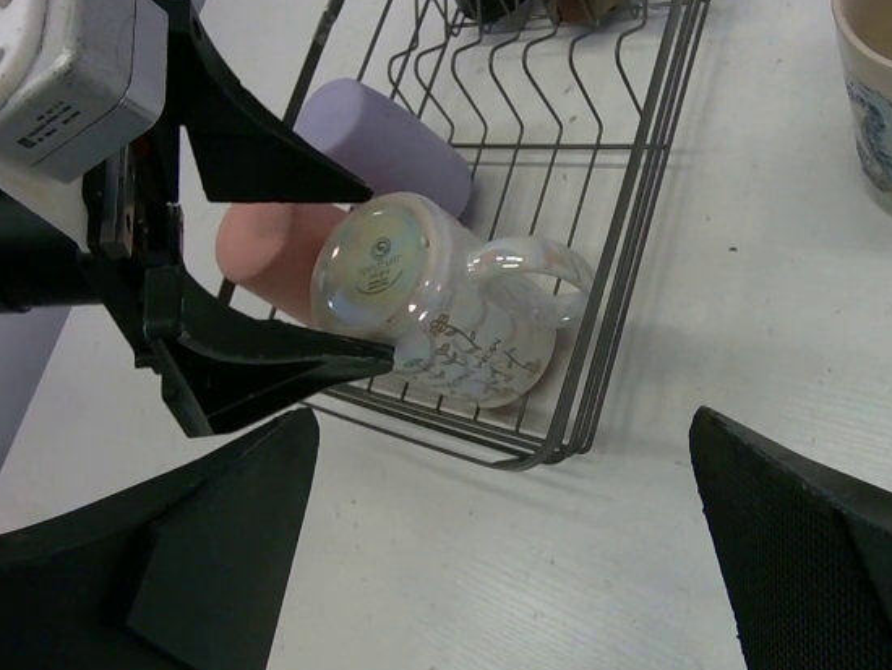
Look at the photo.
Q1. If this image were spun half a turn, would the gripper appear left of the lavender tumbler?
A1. yes

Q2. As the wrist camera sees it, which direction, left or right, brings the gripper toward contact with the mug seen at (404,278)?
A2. left

